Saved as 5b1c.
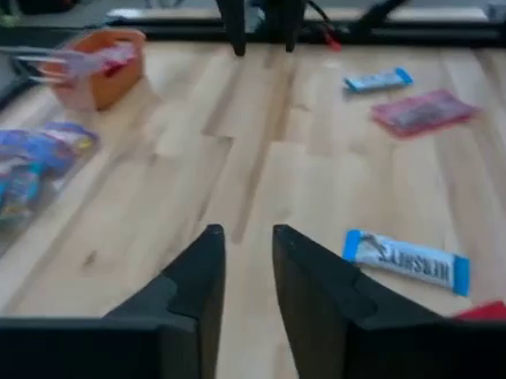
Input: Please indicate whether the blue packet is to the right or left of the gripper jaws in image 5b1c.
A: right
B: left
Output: A
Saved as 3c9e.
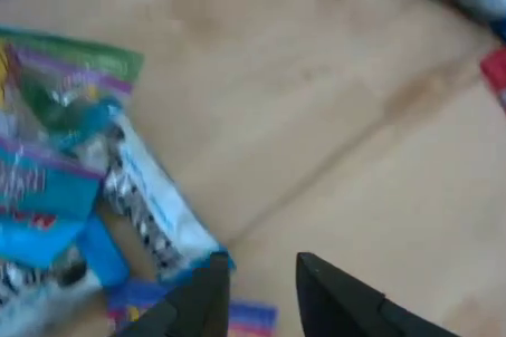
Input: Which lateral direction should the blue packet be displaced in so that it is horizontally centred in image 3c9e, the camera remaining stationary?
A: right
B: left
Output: A
